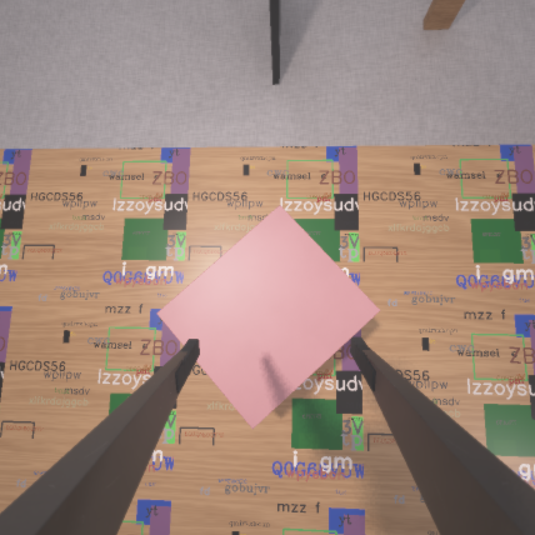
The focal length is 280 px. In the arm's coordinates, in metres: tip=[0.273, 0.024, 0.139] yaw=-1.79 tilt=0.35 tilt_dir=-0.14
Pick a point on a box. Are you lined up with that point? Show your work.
Box: pixel (268, 315)
Where the gripper would land: (278, 333)
Offset right in the picture ≈ -0.009 m
Offset up in the picture ≈ 0.016 m
Picture right, in the arm's axes = (cos(yaw), sin(yaw)) = (cos(-1.79), sin(-1.79)) = (-0.217, -0.976)
Picture up, in the arm's axes = (-sin(yaw), cos(yaw)) = (0.976, -0.217)
Move = offset right * picture right + offset up * picture up = -0.009 * (-0.217, -0.976) + 0.016 * (0.976, -0.217) = (0.018, 0.005) m
New position = tip + move = (0.273, 0.024) + (0.018, 0.005) = (0.291, 0.029) m
Distance to move = sqrt(0.018^2 + 0.005^2) = 0.019 m
Lined up (within 0.02 m)? 0.019 < 0.02, so yes
